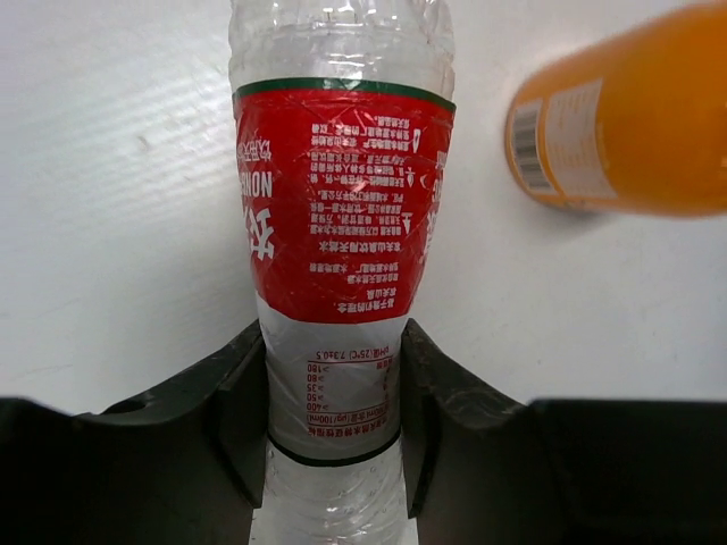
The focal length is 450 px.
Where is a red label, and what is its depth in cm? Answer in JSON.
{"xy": [342, 165], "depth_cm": 9.3}
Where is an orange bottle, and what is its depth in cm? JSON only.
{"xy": [617, 127], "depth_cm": 12.8}
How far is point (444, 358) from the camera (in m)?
0.104
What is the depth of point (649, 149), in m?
0.122
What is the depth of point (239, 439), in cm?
9.2
